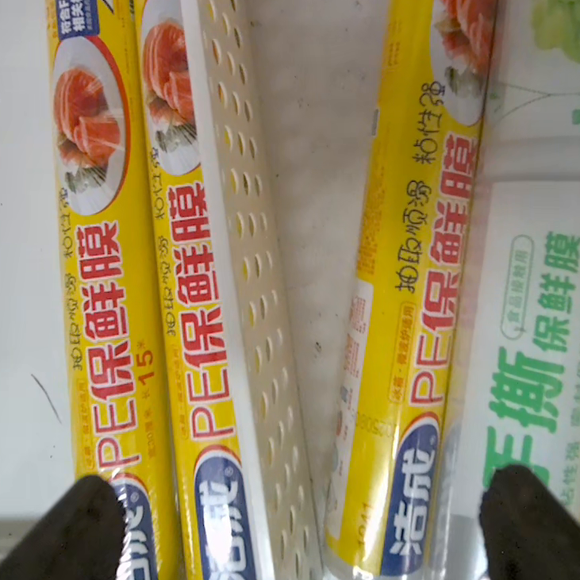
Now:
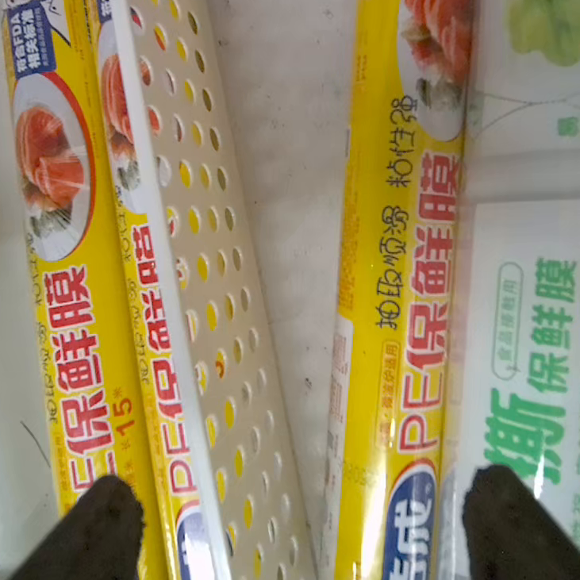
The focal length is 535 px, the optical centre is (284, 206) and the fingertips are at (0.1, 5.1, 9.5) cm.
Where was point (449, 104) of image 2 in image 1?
[472, 92]
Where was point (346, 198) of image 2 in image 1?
[371, 173]
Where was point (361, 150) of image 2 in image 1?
[389, 128]
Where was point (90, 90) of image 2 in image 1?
[129, 56]
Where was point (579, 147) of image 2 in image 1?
out of view
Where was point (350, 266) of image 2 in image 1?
[373, 235]
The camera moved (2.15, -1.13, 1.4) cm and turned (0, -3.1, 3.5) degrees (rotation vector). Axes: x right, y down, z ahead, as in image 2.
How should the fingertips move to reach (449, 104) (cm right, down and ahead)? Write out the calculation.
Same point in image 1: (472, 92)
Lens distortion: small
Without the rotation = (472, 92) rotated by (0, 3.1, -3.5) degrees = (498, 77)
Shift in x = 498 − 449 = 49 px
Pixels from centre = 498 − 284 = 214 px
Depth = (focal length × move right − pixels from centre × move ahead) ÷ shift = (535 × 2.15 − 214 × 1.4) ÷ 49 = (1150.25 − 299.6) ÷ 49 = 850.65 ÷ 49 = 17.4 cm
Right of the camera ≈ 5.3 cm
Down from the camera ≈ -3.1 cm
From the fingertips = (right, down, depth) − fingertips = (5.3, -3.1, 17.4) − (0.1, 5.1, 9.5) = (5.2, -8.2, 7.9) cm
Is that point where the fingertips would close? no
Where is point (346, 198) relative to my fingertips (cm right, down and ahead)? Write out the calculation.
Same point in image 1: (371, 173)
Lens distortion: small
Without the rotation = (371, 173) rotated by (0, 3.1, -3.5) degrees = (399, 166)
Shift in x = 399 − 346 = 53 px
Pixels from centre = 399 − 284 = 115 px
Depth = (focal length × move right − pixels from centre × move ahead) ÷ shift = (535 × 2.15 − 115 × 1.4) ÷ 53 = (1150.25 − 161) ÷ 53 = 989.25 ÷ 53 = 18.7 cm
Right of the camera = (x − centre x) × depth ÷ focal length = (346 − 284) × 18.7 ÷ 535 = 2.2 cm
Down from the camera = (y − centre y) × depth ÷ focal length = (198 − 206) × 18.7 ÷ 535 = -0.3 cm
From the fingertips = (right, down, depth) − fingertips = (2.2, -0.3, 18.7) − (0.1, 5.1, 9.5) = (2.1, -5.4, 9.2) cm
Is that point where the fingertips would close? no
